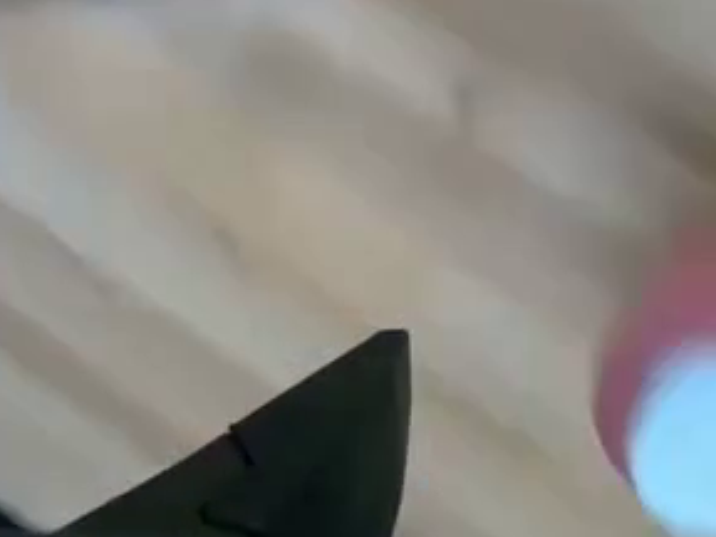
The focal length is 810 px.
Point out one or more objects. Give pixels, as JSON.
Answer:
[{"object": "pink paint bottle", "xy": [704, 421]}]

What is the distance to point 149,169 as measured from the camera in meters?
0.36

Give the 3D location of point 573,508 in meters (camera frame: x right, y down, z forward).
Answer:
(0.084, 0.094, 0.309)

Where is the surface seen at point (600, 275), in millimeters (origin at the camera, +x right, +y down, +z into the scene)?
(90, 3, 288)

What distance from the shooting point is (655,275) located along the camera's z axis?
27.9 cm

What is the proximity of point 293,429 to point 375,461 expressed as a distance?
0.01 metres

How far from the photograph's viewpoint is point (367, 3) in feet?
1.01

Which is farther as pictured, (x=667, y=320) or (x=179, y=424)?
(x=179, y=424)

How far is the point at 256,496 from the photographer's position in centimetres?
6.6

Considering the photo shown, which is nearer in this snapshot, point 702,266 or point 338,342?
point 702,266

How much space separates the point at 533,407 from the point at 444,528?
0.07 metres

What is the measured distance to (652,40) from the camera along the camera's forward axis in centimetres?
26.5

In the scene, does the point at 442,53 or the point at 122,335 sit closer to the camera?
the point at 442,53

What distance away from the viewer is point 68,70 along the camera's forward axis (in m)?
0.38

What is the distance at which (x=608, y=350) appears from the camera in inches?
11.47

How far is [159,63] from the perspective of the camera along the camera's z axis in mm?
354

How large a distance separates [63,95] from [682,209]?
0.881ft

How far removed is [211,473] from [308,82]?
27.1 centimetres
